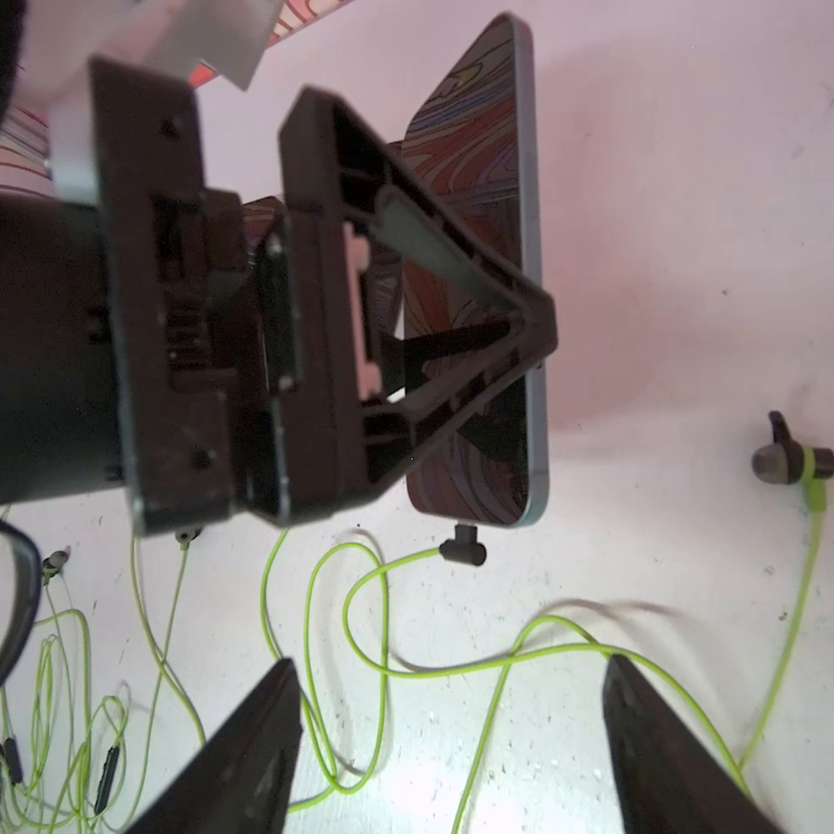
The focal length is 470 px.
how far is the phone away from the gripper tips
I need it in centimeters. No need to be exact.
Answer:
15 centimetres.
